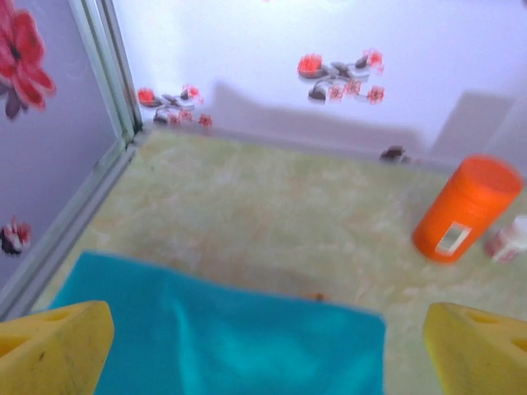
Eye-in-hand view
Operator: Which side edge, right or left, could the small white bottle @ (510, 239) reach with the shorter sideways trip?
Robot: right
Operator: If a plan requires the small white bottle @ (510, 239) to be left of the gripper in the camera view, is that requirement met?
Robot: no
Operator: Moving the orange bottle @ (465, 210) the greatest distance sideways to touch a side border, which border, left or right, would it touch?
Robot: left
